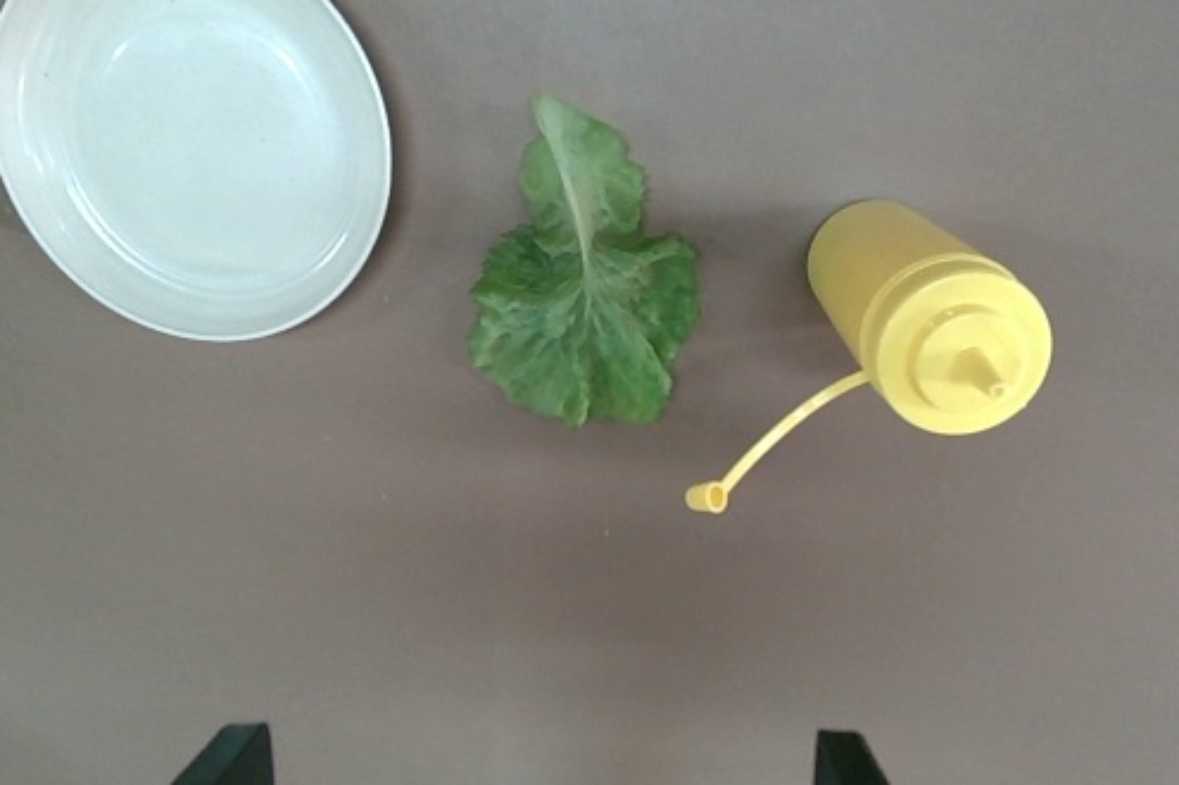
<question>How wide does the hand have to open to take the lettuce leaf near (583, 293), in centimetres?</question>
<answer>11.1 centimetres</answer>
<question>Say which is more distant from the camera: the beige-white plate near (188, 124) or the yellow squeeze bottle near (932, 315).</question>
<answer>the beige-white plate</answer>
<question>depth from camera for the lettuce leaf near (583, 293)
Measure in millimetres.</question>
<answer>471 millimetres</answer>
